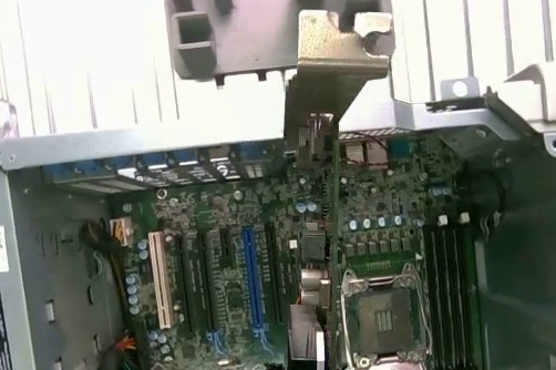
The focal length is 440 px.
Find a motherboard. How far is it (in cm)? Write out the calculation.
Pixel: (227, 253)
Endpoints: (127, 303), (474, 278)
Apparent size = √((474 - 127)² + (303 - 278)²) = 348 px
Physical size ≈ 31.8 cm
Depth = focal length × physical size / apparent size = 440 × 31.8 / 348 = 40.2 cm
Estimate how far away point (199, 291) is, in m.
0.398
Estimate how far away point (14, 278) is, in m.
0.248
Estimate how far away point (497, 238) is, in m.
0.365
